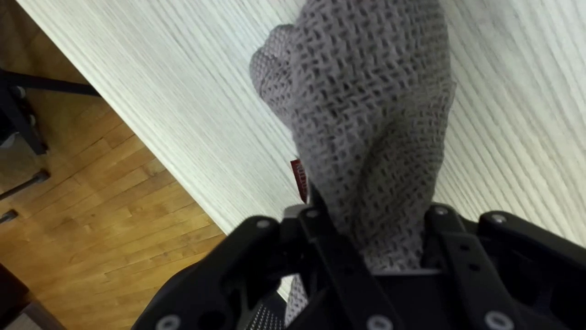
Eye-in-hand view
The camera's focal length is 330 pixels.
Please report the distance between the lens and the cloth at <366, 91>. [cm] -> 12.8
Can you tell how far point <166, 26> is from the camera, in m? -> 0.230
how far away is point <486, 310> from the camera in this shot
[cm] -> 7.3
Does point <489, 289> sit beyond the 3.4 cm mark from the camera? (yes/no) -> yes
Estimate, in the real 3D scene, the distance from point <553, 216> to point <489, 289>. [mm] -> 182
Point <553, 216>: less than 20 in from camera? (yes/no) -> yes
